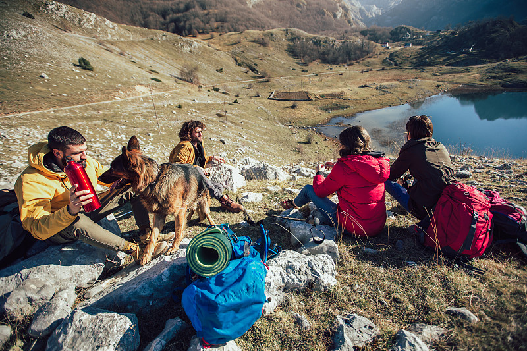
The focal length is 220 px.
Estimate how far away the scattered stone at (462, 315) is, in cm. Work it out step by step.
Edge pixels: (447, 307), (477, 321)
True size ≈ 35.3 cm
Size in the image = sqrt((477 - 447)^2 + (321 - 307)^2) = 33 px
Depth = focal length * true size / size in the image = 220 * 35.3 / 33 = 235.3 cm
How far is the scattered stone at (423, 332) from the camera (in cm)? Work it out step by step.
Edge pixels: (414, 323), (437, 339)
True size ≈ 28.3 cm
Size in the image = sqrt((437 - 414)^2 + (339 - 323)^2) = 28 px
Depth = focal length * true size / size in the image = 220 * 28.3 / 28 = 222.4 cm
